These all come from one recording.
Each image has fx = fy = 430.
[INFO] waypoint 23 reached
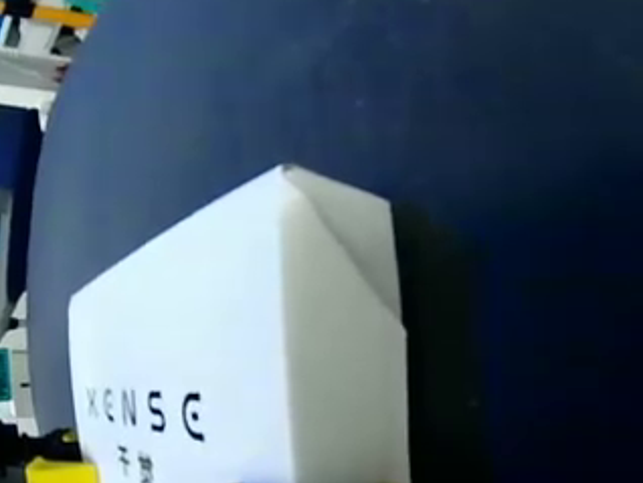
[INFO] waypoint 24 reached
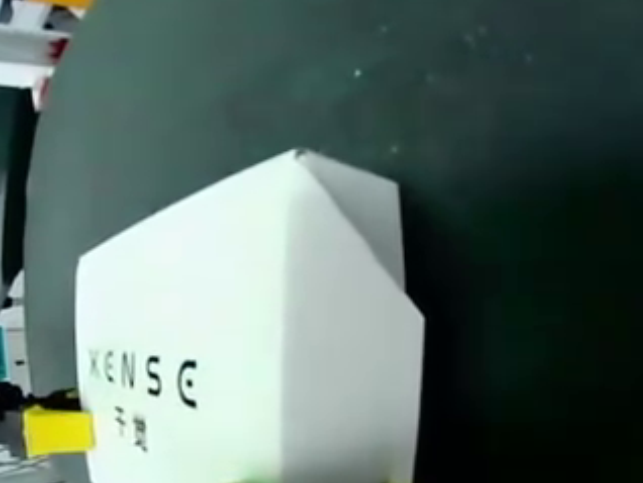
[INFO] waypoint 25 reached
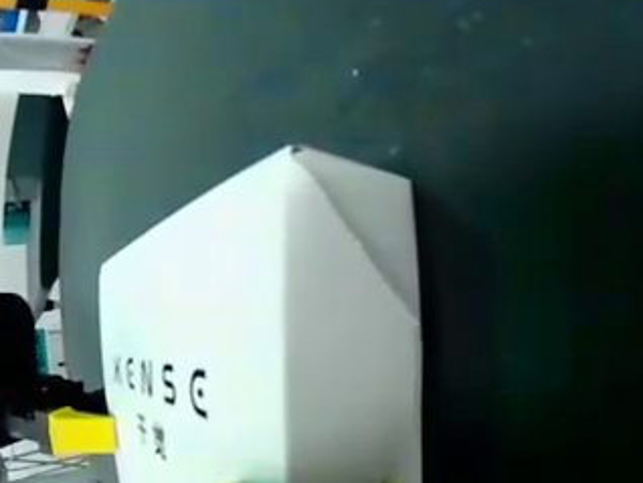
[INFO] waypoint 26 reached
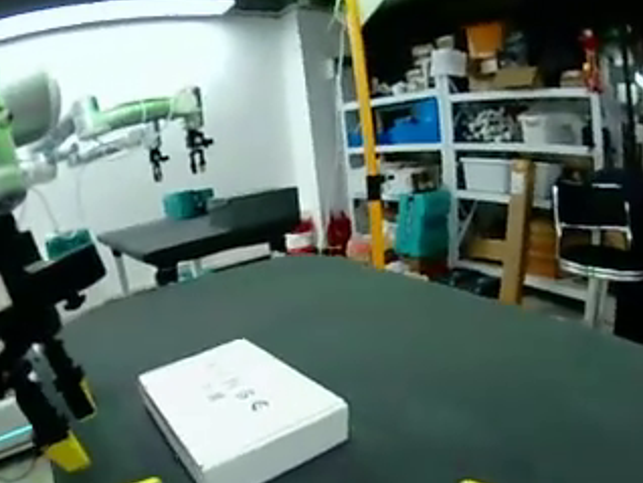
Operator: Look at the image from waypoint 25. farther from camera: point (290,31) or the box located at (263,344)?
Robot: The farther one is point (290,31).
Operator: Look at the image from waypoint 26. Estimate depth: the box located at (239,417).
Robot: Maybe 34.9 centimetres.
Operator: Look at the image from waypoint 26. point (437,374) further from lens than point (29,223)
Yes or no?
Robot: No
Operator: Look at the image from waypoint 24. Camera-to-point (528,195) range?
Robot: Estimated at 10.5 centimetres.
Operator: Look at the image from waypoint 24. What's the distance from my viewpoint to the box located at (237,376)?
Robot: Estimated at 10.5 centimetres.
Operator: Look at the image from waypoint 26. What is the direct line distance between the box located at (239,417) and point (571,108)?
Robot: Approximately 292.4 centimetres.
